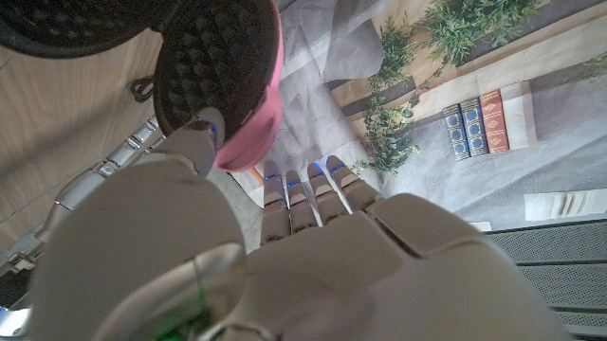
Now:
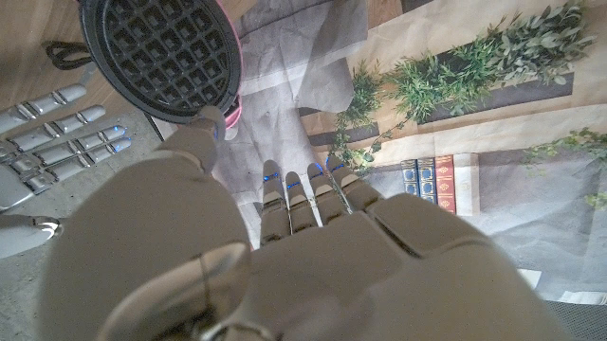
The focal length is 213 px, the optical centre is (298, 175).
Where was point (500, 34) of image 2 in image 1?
out of view
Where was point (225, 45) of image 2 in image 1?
moved
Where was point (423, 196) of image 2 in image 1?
[470, 140]
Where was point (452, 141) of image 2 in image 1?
[498, 74]
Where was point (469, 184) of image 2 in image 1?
[521, 114]
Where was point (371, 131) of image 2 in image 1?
[407, 86]
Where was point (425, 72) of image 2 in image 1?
[459, 10]
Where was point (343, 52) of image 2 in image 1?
[368, 14]
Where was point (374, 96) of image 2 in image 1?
[406, 50]
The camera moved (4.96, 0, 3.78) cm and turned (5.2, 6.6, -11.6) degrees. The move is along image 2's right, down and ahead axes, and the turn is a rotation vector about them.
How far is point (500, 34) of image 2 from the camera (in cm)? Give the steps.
In image 1: out of view, so can't triangulate
Estimated depth ≈ 32.8 cm
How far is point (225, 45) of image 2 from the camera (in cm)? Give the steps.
In image 1: it moved, so can't triangulate
Estimated depth ≈ 18.1 cm
